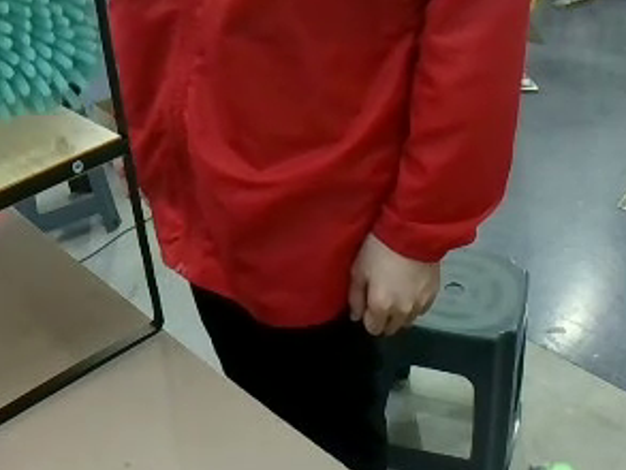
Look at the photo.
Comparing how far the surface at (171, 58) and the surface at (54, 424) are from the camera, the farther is the surface at (171, 58).
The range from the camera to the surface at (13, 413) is 49.8 cm.
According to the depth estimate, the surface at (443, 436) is 148.8 cm from the camera.
